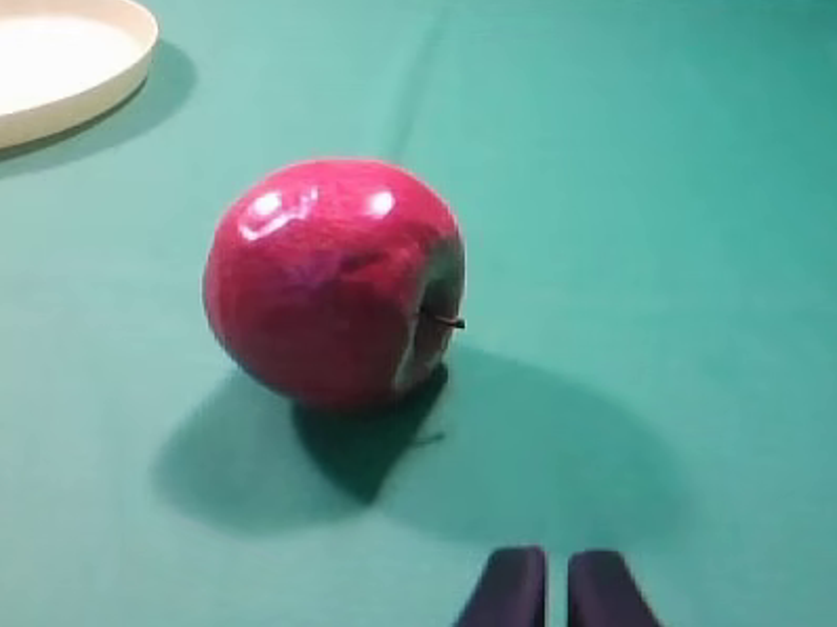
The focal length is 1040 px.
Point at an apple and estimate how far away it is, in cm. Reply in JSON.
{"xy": [333, 282], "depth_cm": 29.7}
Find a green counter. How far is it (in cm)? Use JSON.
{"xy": [825, 373], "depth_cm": 36.4}
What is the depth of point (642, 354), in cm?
37.2
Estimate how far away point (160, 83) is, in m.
0.549
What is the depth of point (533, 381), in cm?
36.0
